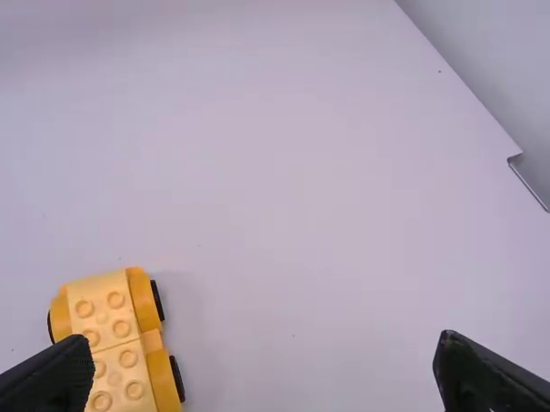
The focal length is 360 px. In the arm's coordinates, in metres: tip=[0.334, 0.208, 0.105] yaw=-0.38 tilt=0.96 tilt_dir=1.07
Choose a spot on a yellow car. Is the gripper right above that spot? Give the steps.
Yellow car: at (136, 396)
Going straight down, the gripper lands at: (222, 389)
Error right in the picture ≈ -0.045 m
Error up in the picture ≈ -0.006 m
Picture right, in the arm's axes = (cos(yaw), sin(yaw)) = (cos(-0.38), sin(-0.38)) = (0.929, -0.371)
Picture up, in the arm's axes = (-sin(yaw), cos(yaw)) = (0.371, 0.929)
Move = error right × picture right + error up × picture up = -0.045 × (0.929, -0.371) + (-0.006) × (0.371, 0.929) = (-0.044, 0.011) m
Target = tip + move = (0.334, 0.208) + (-0.044, 0.011) = (0.290, 0.219) m
Distance to move = √((-0.044)² + 0.011²) = 0.045 m
Lined up (within 0.02 m)? 0.045 ≥ 0.02, so no
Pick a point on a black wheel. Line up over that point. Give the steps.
Black wheel: at (173, 359)
Going straight down, the gripper lands at: (222, 389)
Error right in the picture ≈ -0.031 m
Error up in the picture ≈ 0.015 m
Picture right, in the arm's axes = (cos(yaw), sin(yaw)) = (cos(-0.38), sin(-0.38)) = (0.929, -0.371)
Picture up, in the arm's axes = (-sin(yaw), cos(yaw)) = (0.371, 0.929)
Move = error right × picture right + error up × picture up = -0.031 × (0.929, -0.371) + 0.015 × (0.371, 0.929) = (-0.023, 0.025) m
Target = tip + move = (0.334, 0.208) + (-0.023, 0.025) = (0.311, 0.233) m
Distance to move = √((-0.023)² + 0.025²) = 0.034 m
Lined up before moving (within 0.02 m)? 0.034 ≥ 0.02, so no
